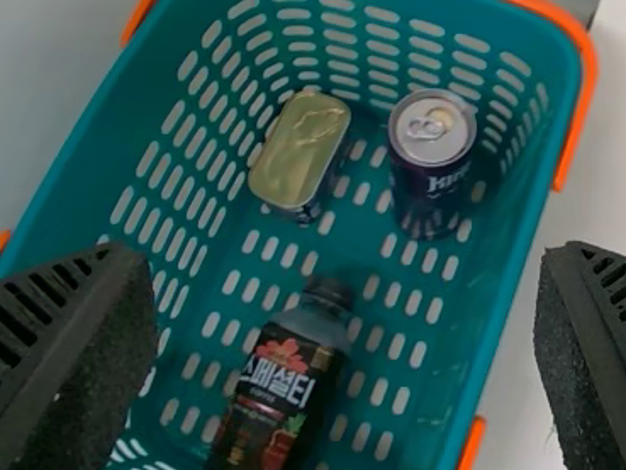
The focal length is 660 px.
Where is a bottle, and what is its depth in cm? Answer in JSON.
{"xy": [285, 384], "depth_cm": 44.8}
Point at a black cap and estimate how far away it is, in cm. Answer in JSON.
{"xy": [331, 290], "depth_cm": 48.5}
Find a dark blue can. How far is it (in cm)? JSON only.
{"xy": [433, 124], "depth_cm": 42.0}
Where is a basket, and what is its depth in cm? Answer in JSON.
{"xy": [257, 14], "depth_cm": 48.7}
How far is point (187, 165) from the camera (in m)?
0.477
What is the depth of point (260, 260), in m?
0.554
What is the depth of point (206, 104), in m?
0.475
